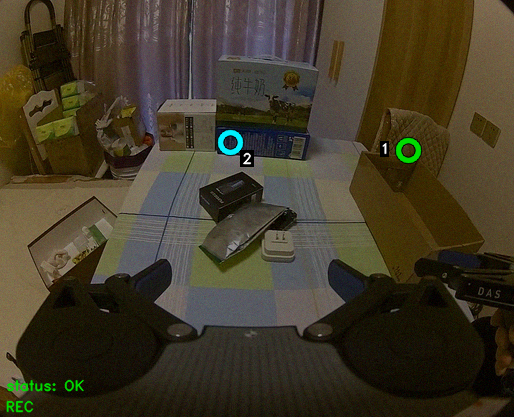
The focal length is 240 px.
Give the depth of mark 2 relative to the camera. ~71.2 centimetres.
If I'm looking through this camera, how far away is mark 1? ~85.3 centimetres.
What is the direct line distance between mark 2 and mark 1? ~75.5 centimetres.
